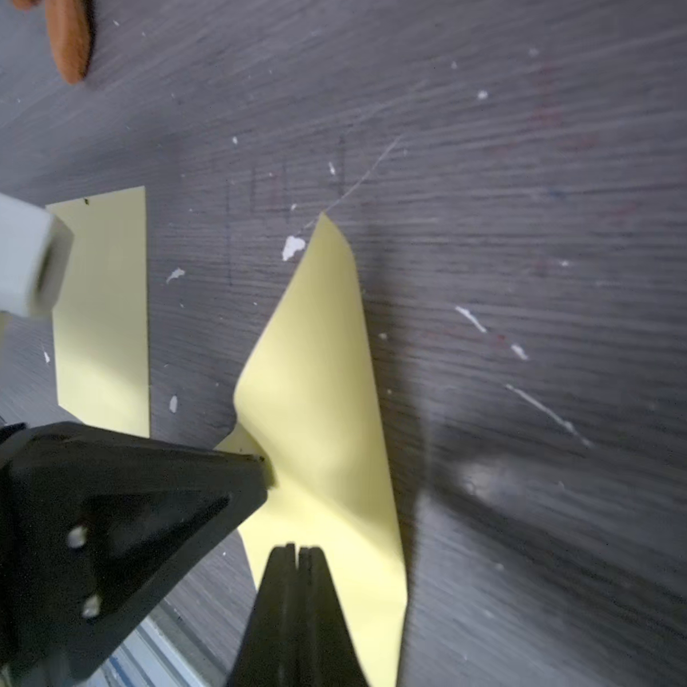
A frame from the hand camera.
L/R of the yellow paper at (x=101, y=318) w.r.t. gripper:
left
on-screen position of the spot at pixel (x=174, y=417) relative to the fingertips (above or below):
above
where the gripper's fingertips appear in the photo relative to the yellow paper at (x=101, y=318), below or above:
below
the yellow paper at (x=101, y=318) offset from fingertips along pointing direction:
17 cm
